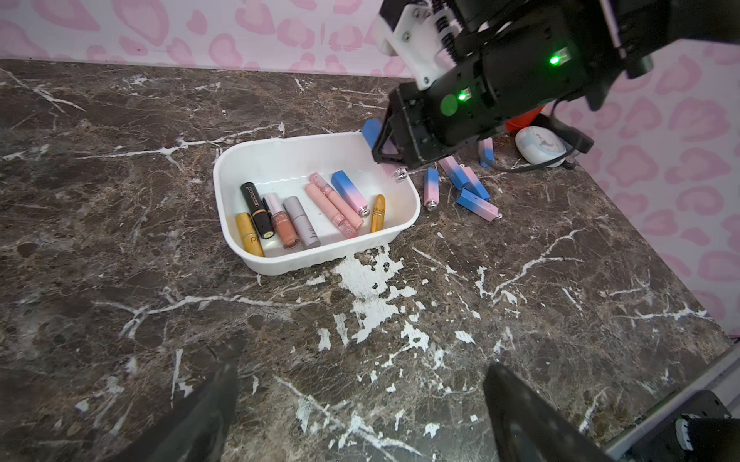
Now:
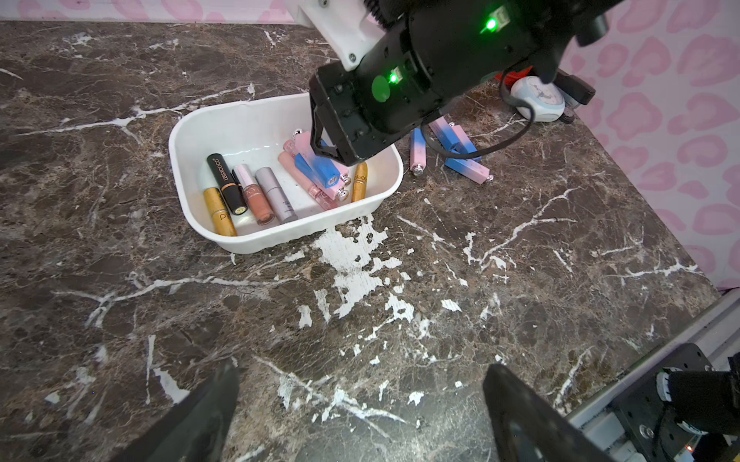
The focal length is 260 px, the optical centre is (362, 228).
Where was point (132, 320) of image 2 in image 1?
[163, 333]
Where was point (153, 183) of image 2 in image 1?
[190, 206]
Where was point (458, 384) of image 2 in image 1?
[473, 418]
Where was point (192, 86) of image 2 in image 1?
[230, 122]
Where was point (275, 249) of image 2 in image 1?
[298, 273]
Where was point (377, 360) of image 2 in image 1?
[393, 388]
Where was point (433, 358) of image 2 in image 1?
[448, 389]
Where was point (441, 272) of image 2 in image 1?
[454, 303]
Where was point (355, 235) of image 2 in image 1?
[373, 263]
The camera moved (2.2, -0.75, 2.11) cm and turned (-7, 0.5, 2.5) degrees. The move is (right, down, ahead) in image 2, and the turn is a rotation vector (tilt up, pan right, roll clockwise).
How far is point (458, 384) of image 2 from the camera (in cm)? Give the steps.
Same point in image 1: (473, 418)
Lens distortion: small, but non-square pixels can throw off triangulation
Depth by eye ≈ 29.6 cm
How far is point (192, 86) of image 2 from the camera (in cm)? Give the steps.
Same point in image 1: (230, 122)
Lens distortion: small, but non-square pixels can throw off triangulation
Depth by eye ≈ 38.6 cm
